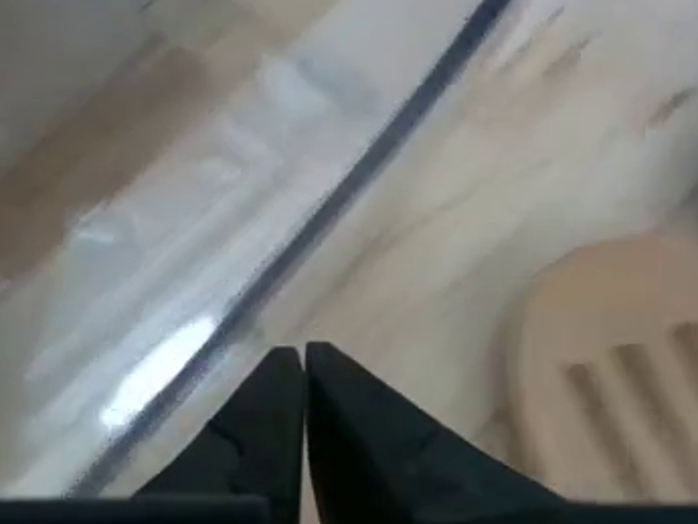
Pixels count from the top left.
- which farther the spot at (39, 363) or the spot at (403, 19): The spot at (403, 19).
- which farther the spot at (539, 446) or the spot at (472, 69): The spot at (472, 69).
- the spot at (551, 85) z-depth: 0.174 m.
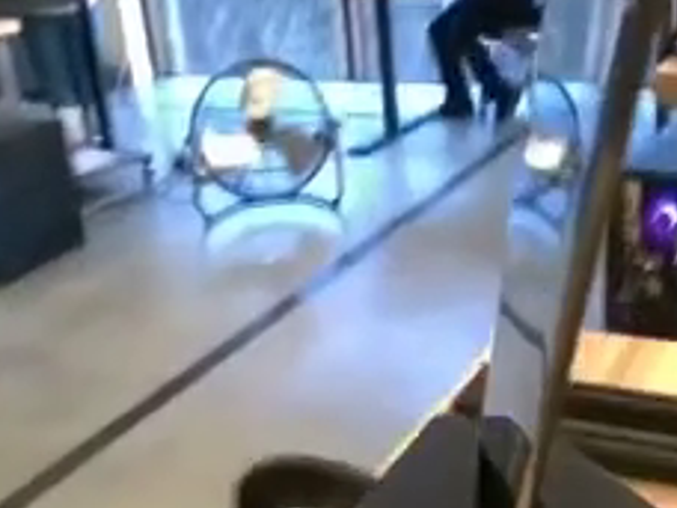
- which farther the spot at (239, 99) or the spot at (331, 301): The spot at (239, 99).
- which farther the spot at (331, 381) or the spot at (54, 212): The spot at (54, 212).
- the spot at (117, 161) z-depth: 4.240 m.
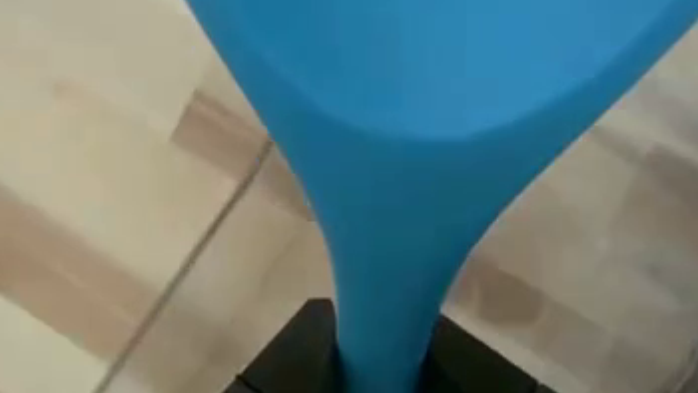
- which farther the spot at (537, 320) or the spot at (351, 266): The spot at (537, 320).
- which farther the spot at (509, 134) or the spot at (94, 56): The spot at (94, 56).
- the spot at (50, 2) z-depth: 0.253 m.
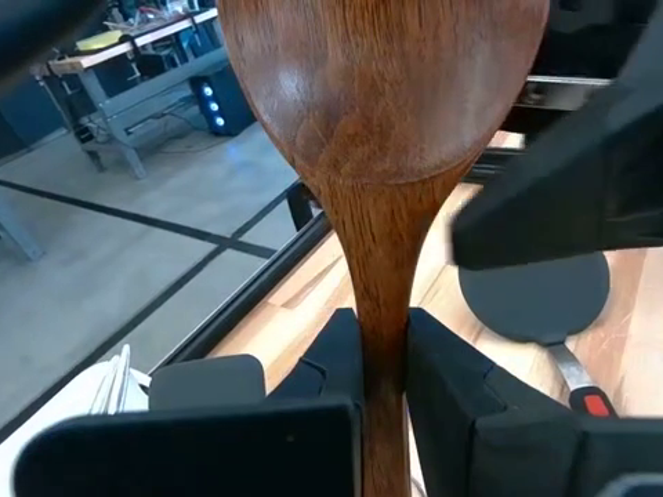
- which farther the spot at (10, 171) or the spot at (647, 261): The spot at (10, 171).
- which farther the spot at (173, 113) or the spot at (165, 319): The spot at (173, 113).
- the spot at (142, 192) z-depth: 3.196 m.
